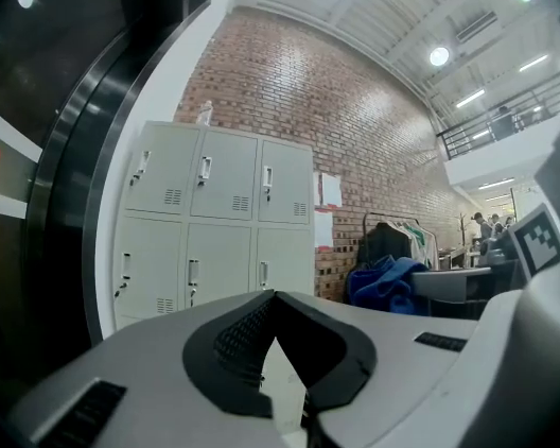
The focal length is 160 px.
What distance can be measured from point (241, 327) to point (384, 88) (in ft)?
12.632

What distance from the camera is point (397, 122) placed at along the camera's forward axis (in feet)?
6.647

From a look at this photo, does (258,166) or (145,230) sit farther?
(258,166)

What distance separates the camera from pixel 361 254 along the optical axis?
1248mm

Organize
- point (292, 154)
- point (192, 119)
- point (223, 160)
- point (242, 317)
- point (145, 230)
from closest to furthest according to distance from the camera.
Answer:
1. point (242, 317)
2. point (145, 230)
3. point (223, 160)
4. point (292, 154)
5. point (192, 119)

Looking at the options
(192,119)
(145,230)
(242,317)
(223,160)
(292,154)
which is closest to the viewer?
(242,317)

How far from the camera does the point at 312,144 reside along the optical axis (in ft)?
4.400

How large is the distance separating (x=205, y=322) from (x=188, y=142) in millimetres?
781

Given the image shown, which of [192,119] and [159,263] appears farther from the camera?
[192,119]

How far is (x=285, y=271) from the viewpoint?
0.719 meters

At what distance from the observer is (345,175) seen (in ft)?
4.711

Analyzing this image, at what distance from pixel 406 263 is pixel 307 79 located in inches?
85.11

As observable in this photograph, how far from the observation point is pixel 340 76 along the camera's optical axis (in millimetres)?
1669

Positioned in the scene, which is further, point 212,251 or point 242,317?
point 212,251

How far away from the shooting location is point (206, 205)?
24.57 inches

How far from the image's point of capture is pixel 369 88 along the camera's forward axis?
1.888 m

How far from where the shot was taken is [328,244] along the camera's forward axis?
1284 mm

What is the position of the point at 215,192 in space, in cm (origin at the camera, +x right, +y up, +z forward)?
(-27.3, 13.0, 64.1)

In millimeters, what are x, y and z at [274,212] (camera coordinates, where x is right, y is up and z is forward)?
(-27, 51, 726)

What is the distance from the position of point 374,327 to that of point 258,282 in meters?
0.658

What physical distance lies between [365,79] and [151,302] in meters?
3.675

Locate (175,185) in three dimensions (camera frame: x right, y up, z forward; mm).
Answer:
(-436, 155, 583)

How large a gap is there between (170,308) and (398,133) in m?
3.249
